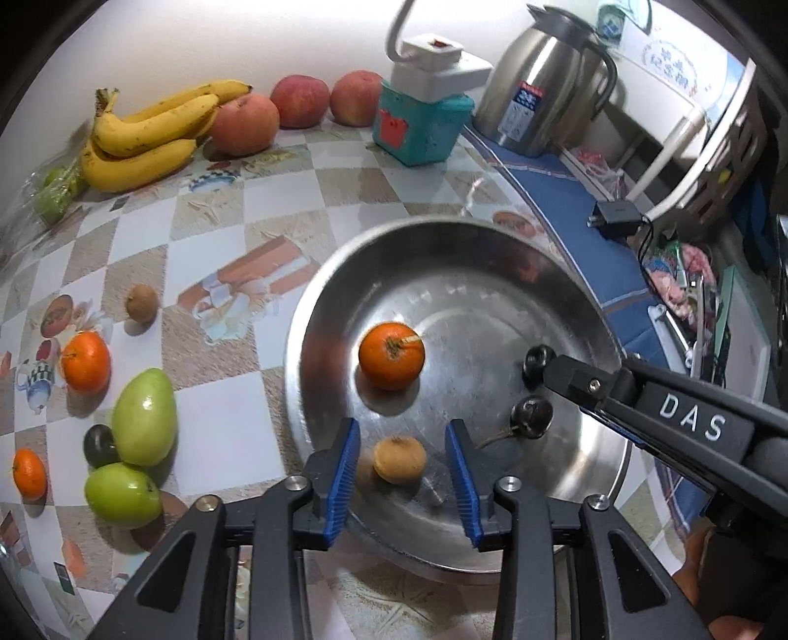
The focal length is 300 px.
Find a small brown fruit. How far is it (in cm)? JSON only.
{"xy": [399, 461], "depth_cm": 13.7}
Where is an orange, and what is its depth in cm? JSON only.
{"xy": [392, 355], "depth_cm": 15.0}
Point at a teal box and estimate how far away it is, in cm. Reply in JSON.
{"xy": [419, 128], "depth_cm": 23.2}
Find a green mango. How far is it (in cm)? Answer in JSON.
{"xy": [144, 419], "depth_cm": 10.6}
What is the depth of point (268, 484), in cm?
13.7
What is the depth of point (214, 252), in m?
0.18
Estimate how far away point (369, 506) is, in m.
0.13
